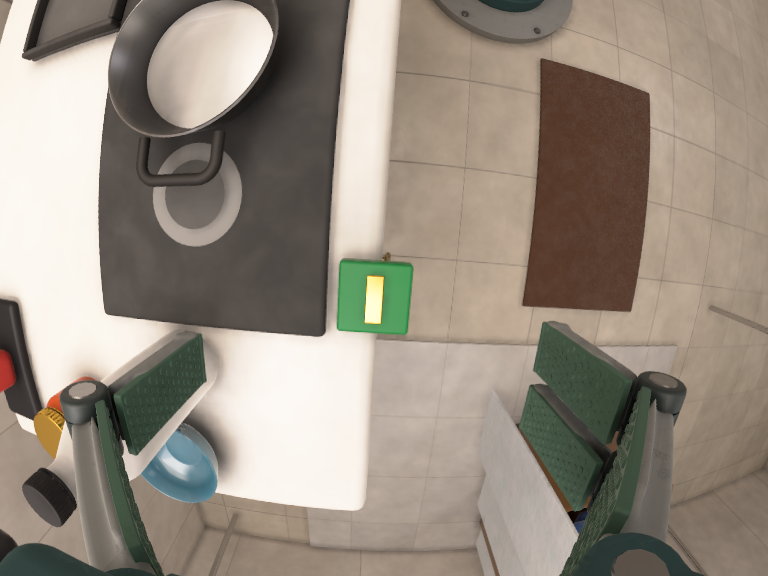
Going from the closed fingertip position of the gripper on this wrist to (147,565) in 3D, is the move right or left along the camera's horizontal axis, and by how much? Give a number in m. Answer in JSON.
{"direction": "left", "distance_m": 0.041}

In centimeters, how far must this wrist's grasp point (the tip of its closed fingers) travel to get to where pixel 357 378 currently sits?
17.0

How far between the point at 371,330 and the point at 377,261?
0.06m

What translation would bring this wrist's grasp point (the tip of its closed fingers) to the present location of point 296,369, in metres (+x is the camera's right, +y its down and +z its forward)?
(-0.074, 0.036, 0.160)

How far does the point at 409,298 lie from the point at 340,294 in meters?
0.06

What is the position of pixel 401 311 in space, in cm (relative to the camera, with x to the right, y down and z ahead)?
(1.4, 1.9, 30.2)

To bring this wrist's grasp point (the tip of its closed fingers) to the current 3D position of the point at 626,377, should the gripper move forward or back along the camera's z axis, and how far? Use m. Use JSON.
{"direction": "back", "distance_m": 0.066}

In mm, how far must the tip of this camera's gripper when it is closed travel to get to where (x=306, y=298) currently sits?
148

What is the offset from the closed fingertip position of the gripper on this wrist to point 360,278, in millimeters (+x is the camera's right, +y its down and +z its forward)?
(-11, -48, 124)

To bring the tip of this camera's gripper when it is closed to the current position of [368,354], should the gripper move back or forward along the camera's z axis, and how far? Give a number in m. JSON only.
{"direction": "forward", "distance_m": 0.161}

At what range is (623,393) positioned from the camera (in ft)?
0.34

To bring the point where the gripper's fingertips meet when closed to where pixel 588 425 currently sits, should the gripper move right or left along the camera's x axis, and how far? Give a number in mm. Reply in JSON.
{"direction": "right", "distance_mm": 85}

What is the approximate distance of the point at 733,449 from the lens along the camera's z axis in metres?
1.49

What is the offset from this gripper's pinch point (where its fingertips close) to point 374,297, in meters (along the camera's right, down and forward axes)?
(0.000, -0.032, 0.125)

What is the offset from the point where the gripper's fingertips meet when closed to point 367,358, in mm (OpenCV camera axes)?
(-7, 24, 162)

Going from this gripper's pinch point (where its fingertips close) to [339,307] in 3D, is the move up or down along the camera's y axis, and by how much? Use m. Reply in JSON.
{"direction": "up", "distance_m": 0.024}

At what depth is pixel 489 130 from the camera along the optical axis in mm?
1090

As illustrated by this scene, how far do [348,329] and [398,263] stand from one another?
0.225 ft

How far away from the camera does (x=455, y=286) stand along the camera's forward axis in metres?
1.20

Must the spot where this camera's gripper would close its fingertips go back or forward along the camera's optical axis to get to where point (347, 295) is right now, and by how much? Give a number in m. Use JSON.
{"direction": "forward", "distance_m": 0.127}
